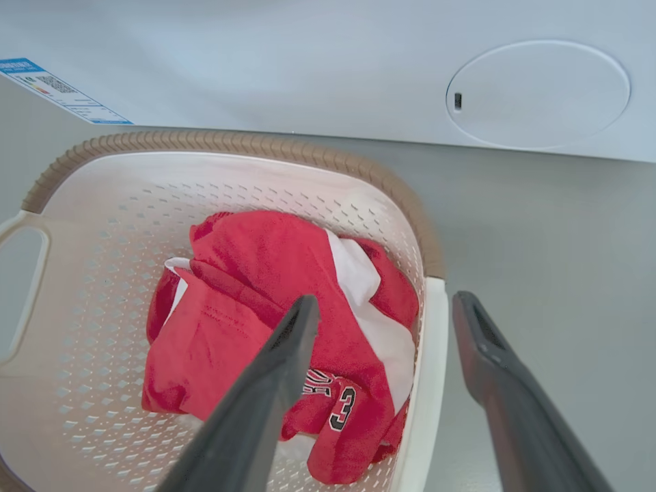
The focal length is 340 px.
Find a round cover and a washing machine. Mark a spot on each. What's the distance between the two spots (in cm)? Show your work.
Round cover: at (537, 93), depth ~ 19.1 cm
Washing machine: at (324, 62), depth ~ 20.0 cm
Offset in the image plane ~ 12.6 cm
Depth offset = 20.0 - 19.1 = 0.9 cm
Distance = sqrt(offset in the image plane**2 + depth offset**2) = sqrt(12.6**2 + 0.9**2) = 12.6 cm
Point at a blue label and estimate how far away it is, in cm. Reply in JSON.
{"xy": [54, 88], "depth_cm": 30.7}
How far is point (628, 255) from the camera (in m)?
0.282
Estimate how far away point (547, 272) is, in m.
0.296
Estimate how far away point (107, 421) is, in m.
0.265
